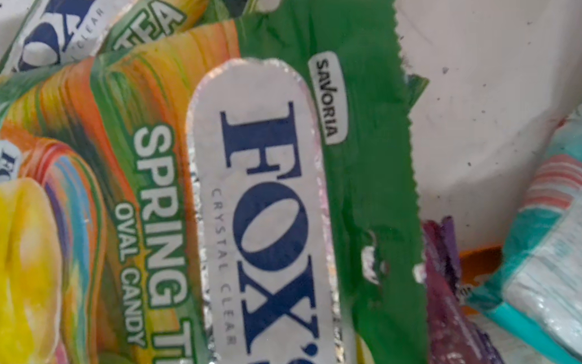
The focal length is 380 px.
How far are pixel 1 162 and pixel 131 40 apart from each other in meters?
0.052

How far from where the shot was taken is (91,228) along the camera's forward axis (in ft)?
0.328

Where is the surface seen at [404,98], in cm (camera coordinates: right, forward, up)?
(2.8, 9.8, 2.0)

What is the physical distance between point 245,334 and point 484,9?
0.504 ft

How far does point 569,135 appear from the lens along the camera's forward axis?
16.2cm

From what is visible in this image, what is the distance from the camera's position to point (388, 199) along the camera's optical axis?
100 millimetres

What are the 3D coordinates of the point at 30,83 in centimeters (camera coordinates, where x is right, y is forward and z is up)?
(-7.9, 10.6, 2.7)

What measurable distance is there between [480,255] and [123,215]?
14.1 centimetres

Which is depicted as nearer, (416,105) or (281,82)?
(281,82)

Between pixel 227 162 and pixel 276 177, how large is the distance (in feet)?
0.044

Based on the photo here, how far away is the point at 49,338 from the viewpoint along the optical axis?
104 millimetres

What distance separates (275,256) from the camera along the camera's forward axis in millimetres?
100

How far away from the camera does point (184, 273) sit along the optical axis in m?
0.099

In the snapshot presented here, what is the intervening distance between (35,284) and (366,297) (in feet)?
0.302

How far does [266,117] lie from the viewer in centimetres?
9.9

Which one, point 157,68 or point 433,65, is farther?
point 433,65

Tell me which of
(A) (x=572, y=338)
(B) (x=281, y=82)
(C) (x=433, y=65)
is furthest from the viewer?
(C) (x=433, y=65)

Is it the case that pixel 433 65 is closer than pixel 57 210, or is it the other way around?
pixel 57 210

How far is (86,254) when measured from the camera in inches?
3.96

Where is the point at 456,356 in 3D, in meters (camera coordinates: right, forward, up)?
(0.048, 0.119, -0.048)

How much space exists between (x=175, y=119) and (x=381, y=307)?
0.071 metres

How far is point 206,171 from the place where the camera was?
98 millimetres

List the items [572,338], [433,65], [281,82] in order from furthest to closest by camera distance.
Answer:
[433,65]
[572,338]
[281,82]
